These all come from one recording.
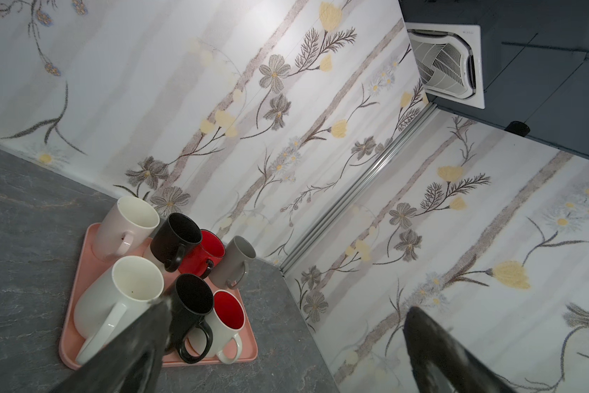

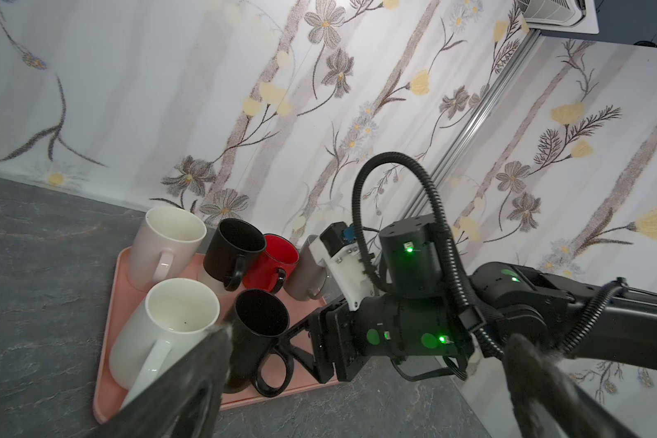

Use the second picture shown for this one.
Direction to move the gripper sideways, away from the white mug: right.
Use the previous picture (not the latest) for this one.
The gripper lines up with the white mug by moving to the left.
